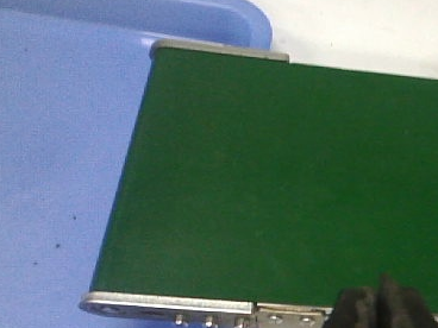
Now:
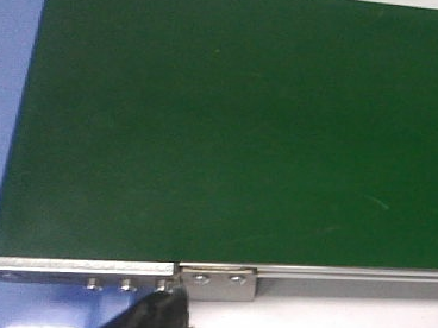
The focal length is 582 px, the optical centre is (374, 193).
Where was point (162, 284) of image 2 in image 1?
[240, 322]
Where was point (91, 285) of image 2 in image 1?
[178, 321]
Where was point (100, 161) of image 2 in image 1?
[192, 212]
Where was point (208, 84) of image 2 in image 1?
[286, 148]
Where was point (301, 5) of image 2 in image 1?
[367, 81]
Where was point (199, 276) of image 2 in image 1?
[273, 316]
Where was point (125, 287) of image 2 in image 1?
[208, 323]
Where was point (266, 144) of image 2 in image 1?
[334, 200]
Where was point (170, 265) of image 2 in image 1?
[249, 305]
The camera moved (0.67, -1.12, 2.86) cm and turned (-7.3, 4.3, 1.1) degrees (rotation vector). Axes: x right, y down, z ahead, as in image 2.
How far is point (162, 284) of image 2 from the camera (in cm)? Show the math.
Same point in image 1: (240, 322)
Lens distortion: small
With the camera's turn undone = (240, 322) rotated by (7.3, -4.3, -1.1) degrees = (198, 251)
Disparity in x = 198 − 162 = 36 px
Pixels from centre = 198 − 374 = -176 px
Depth = (focal length × move right − pixels from centre × move ahead) / disparity = (582 × 0.67 − (-176) × 2.86) / 36 = (389.94 − (-503.36)) / 36 = 893.3 / 36 = 24.8 cm
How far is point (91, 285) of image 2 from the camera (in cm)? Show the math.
Same point in image 1: (178, 321)
Lens distortion: small
With the camera's turn undone = (178, 321) rotated by (7.3, -4.3, -1.1) degrees = (134, 252)
Disparity in x = 134 − 91 = 43 px
Pixels from centre = 134 − 374 = -240 px
Depth = (focal length × move right − pixels from centre × move ahead) / disparity = (582 × 0.67 − (-240) × 2.86) / 43 = (389.94 − (-686.4)) / 43 = 1076.34 / 43 = 25.0 cm
